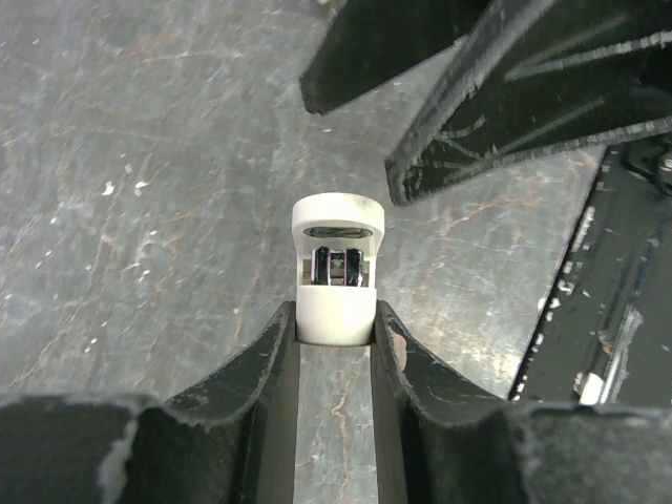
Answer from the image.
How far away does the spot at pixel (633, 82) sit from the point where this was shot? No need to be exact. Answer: 5 inches
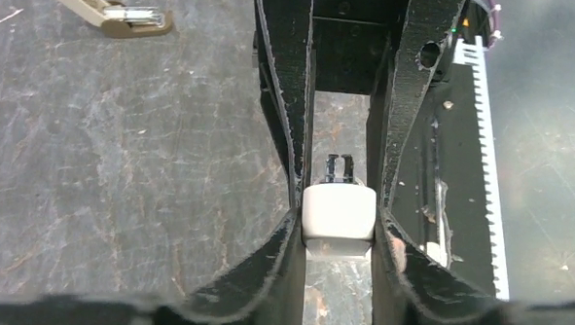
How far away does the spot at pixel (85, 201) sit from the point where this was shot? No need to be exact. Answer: 15 inches
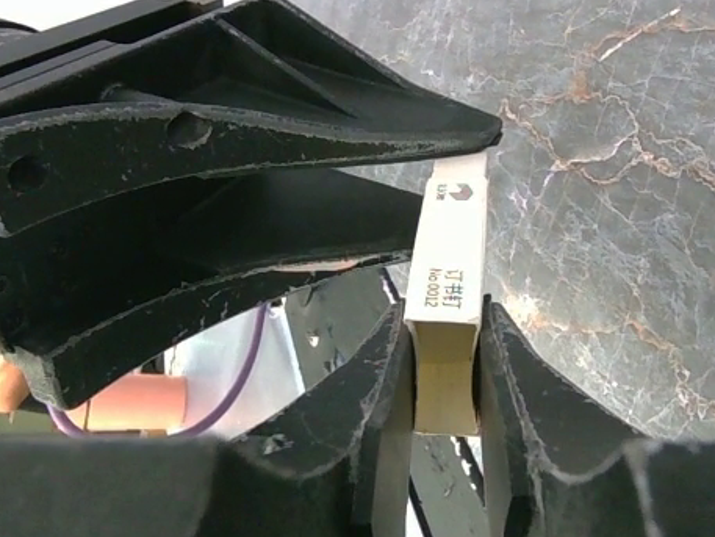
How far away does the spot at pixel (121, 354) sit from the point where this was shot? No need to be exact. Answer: 7 inches
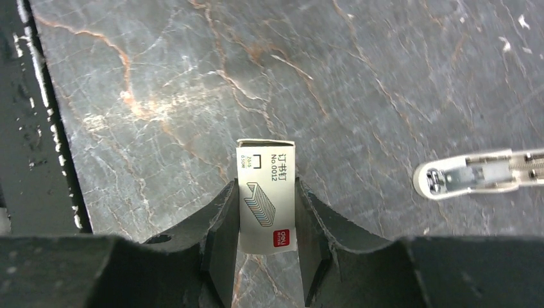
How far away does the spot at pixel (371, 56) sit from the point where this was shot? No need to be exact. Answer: 8 inches
